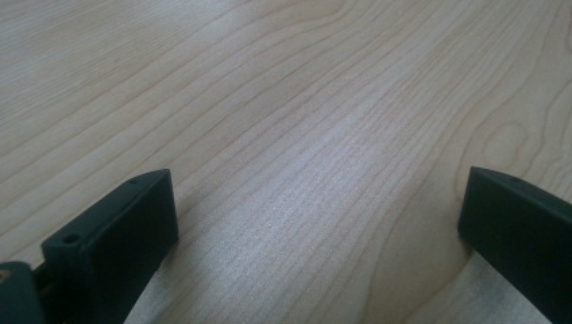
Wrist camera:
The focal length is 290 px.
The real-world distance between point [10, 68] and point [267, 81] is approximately 4.5 in.
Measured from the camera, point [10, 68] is 5.1 in away.
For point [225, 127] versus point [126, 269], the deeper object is point [225, 127].
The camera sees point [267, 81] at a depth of 4.9 in.
